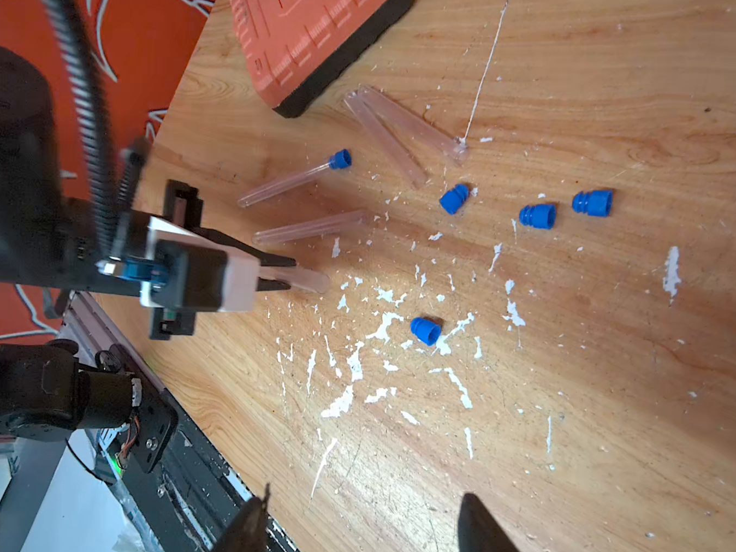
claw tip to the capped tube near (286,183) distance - 0.382 m
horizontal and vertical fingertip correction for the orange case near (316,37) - 0.051 m to the left, then 0.149 m up
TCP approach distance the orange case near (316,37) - 0.382 m
